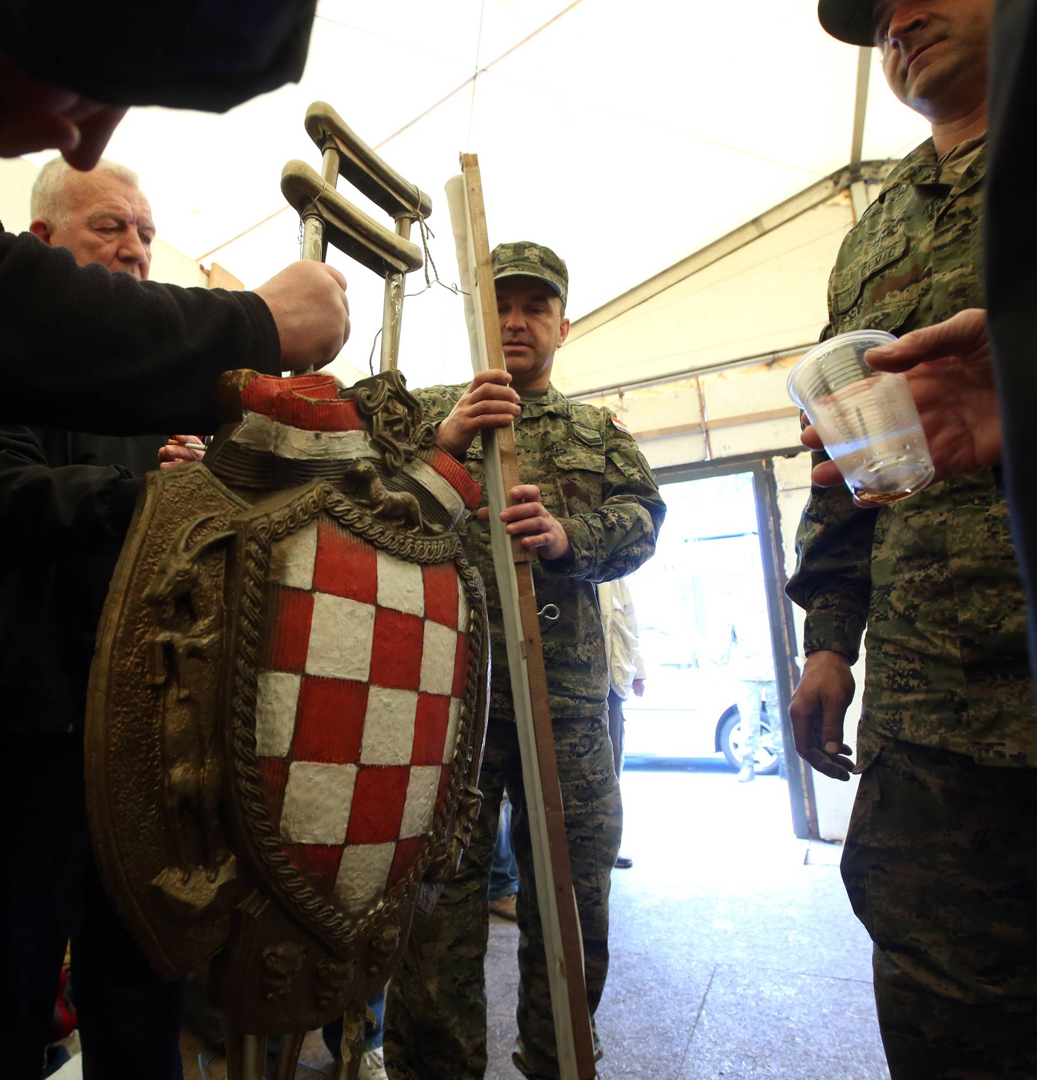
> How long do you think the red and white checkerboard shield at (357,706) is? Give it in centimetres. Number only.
43.5
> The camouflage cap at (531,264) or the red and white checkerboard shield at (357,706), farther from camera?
camouflage cap
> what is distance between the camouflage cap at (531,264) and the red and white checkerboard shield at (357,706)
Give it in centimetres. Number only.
117.7
